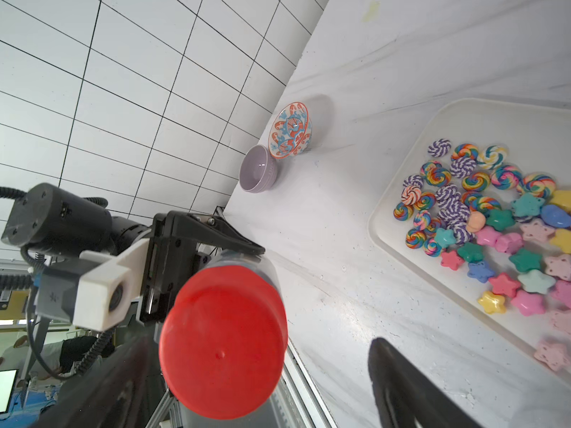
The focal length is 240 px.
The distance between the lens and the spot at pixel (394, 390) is 83mm.
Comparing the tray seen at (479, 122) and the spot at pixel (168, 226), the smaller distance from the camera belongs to the spot at pixel (168, 226).
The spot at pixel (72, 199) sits 201mm from the camera.
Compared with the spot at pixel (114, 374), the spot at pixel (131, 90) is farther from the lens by 444mm.
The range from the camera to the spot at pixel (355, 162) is 466mm.
